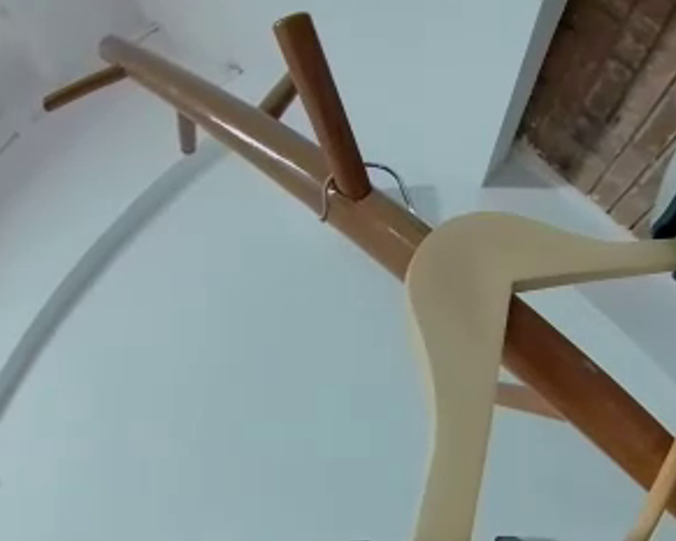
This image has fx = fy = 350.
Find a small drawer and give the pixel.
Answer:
I don't see a small drawer.
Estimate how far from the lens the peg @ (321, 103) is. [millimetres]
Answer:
About 170 mm.
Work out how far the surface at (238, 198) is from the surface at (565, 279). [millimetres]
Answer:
I get 885 mm.
